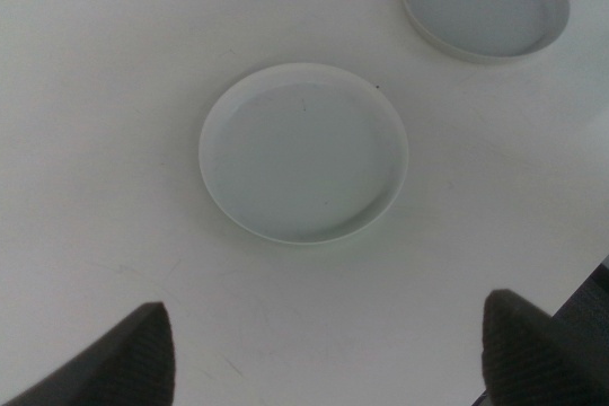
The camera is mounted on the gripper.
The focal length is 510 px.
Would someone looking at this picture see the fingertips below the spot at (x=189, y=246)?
yes

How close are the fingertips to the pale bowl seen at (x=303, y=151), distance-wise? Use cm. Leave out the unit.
36.3

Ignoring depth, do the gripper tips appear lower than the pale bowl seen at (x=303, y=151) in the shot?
yes

